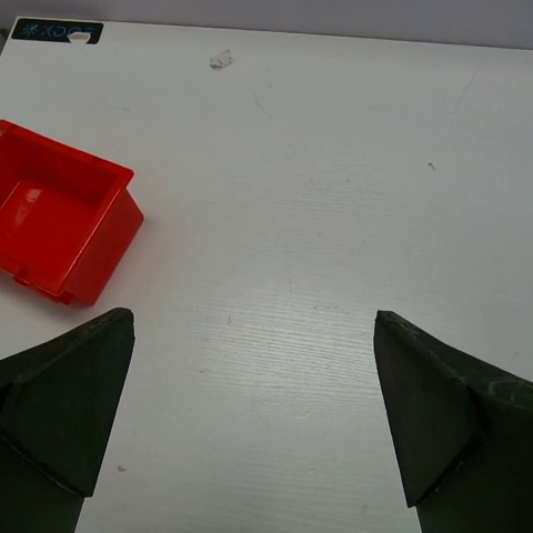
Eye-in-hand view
The forward offset of the small white scrap located at column 224, row 58 from the gripper's fingertips along the gripper's pointing direction is 430 mm.
Laterally, the red plastic bin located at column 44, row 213 lies away from the gripper tips by 223 mm to the left.
The approach-axis offset between the TCP and the red plastic bin is 241 mm.
Laterally, the small white scrap located at column 224, row 58 lies away from the gripper tips by 47 mm to the left.
